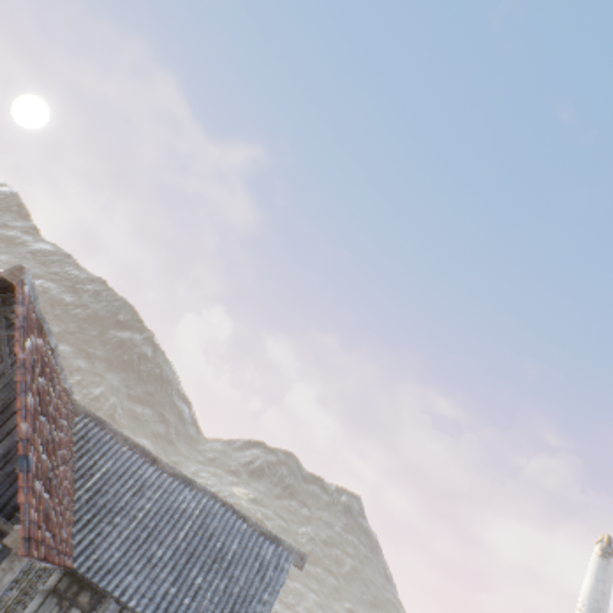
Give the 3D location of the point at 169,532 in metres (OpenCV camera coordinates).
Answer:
(-3.27, 5.54, 14.75)

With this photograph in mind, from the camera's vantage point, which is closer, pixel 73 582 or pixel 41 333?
pixel 41 333

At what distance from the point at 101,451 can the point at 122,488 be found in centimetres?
124

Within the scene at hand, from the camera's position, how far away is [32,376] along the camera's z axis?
9587 mm

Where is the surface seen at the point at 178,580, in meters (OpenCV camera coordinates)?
(-2.85, 6.28, 13.83)

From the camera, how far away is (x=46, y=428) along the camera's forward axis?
10554 millimetres

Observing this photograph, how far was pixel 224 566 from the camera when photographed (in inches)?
579

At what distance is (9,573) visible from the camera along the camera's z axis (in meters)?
8.75

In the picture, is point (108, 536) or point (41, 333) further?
point (108, 536)

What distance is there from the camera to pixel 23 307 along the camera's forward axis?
9.43 metres

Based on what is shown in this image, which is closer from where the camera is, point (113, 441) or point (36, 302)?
point (36, 302)

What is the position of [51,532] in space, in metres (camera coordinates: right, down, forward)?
(-4.16, 3.72, 10.09)

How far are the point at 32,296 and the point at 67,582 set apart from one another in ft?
23.0

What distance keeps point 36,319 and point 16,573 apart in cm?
415

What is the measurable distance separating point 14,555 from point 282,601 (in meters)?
77.9

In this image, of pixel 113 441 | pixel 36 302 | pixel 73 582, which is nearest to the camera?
pixel 36 302

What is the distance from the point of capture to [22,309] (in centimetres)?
939

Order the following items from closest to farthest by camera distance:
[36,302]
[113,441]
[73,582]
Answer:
1. [36,302]
2. [73,582]
3. [113,441]

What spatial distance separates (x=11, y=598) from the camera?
9574mm

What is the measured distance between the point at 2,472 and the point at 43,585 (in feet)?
12.9

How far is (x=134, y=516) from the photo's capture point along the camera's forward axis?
48.0 feet

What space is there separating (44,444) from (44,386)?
3.66 feet

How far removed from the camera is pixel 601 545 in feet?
62.8
